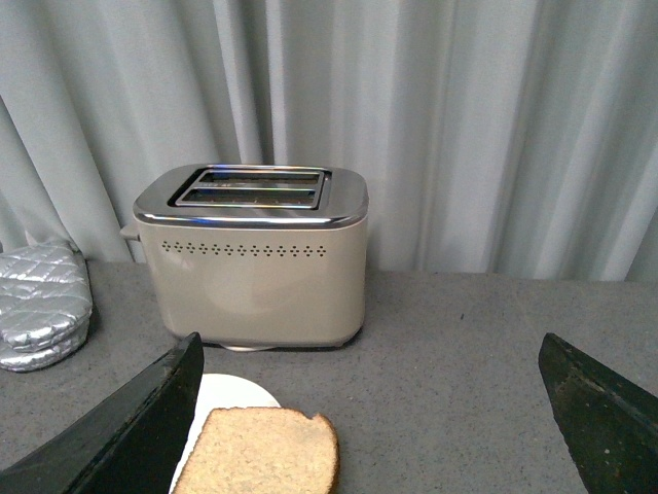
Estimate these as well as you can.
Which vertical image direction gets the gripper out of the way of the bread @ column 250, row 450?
Up.
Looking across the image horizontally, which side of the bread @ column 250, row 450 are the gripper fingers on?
Right.
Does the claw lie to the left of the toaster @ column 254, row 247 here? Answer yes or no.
No.
